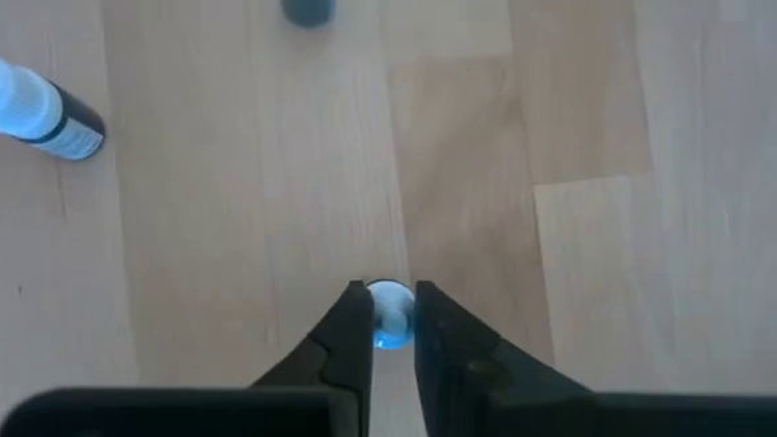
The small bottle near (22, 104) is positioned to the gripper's left.
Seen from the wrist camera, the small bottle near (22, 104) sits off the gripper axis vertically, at 5.0 cm up.
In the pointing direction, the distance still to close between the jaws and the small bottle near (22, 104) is 1.5 cm.
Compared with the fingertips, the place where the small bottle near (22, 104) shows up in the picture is higher.
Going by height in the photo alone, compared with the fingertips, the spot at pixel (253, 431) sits lower.
